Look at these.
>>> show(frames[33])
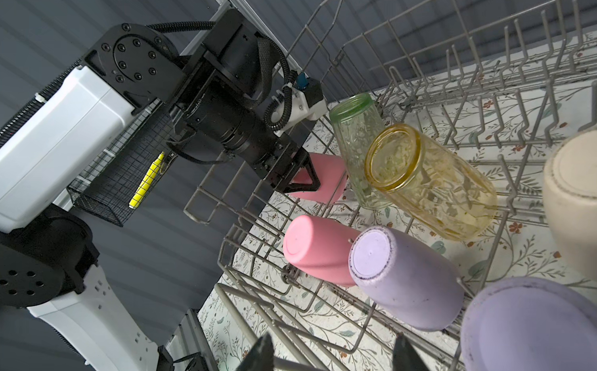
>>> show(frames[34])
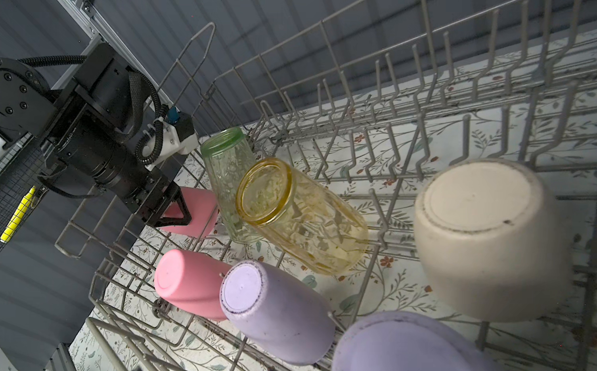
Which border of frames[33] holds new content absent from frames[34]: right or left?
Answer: left
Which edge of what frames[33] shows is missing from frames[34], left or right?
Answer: left
